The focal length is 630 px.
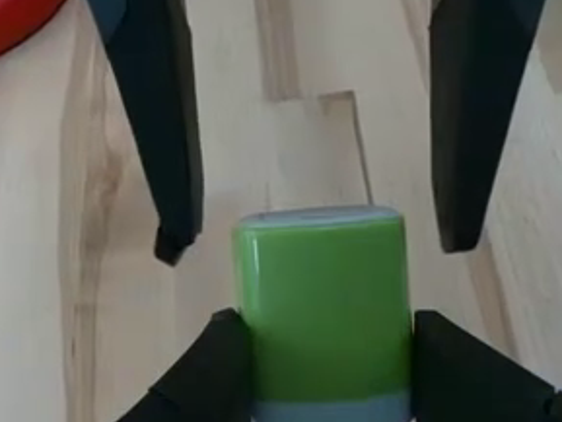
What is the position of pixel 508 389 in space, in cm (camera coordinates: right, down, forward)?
(2.7, 2.1, 7.5)

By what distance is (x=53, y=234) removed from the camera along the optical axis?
288 millimetres

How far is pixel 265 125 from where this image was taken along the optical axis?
298 mm

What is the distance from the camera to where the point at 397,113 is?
29.0 cm

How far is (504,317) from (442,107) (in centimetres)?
14.7

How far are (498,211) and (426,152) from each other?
0.041 metres

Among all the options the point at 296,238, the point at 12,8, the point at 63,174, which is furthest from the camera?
the point at 12,8

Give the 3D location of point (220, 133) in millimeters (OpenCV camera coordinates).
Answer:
(-29, -37, 300)

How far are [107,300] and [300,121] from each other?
0.119 metres

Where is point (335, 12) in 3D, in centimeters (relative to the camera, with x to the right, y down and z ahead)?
(2.8, -10.2, 32.5)

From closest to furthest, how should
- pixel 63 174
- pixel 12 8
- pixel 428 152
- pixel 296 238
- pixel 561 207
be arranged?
pixel 296 238
pixel 561 207
pixel 428 152
pixel 63 174
pixel 12 8

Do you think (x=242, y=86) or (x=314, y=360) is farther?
(x=242, y=86)

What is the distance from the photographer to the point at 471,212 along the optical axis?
105mm

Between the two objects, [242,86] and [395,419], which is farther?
[242,86]

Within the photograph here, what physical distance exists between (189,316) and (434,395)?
0.181 metres

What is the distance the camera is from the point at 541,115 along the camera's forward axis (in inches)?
10.94

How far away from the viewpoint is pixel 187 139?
0.342 feet

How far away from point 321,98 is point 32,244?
150mm

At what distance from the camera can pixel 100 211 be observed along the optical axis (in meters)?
0.290

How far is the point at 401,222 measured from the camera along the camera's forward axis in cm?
9.7

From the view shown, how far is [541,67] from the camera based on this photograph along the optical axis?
29.0 centimetres

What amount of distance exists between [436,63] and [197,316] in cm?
16.5

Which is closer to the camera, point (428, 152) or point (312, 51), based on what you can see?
point (428, 152)
